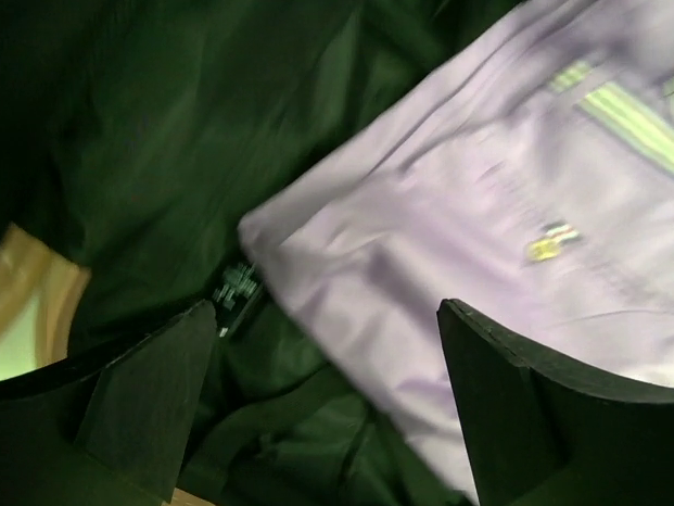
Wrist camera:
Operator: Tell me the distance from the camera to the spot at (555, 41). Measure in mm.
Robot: 282
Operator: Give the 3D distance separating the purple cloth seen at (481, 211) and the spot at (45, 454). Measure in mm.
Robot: 252
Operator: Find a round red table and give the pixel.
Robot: No round red table in this image.
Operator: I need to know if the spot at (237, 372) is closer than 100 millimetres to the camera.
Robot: No.
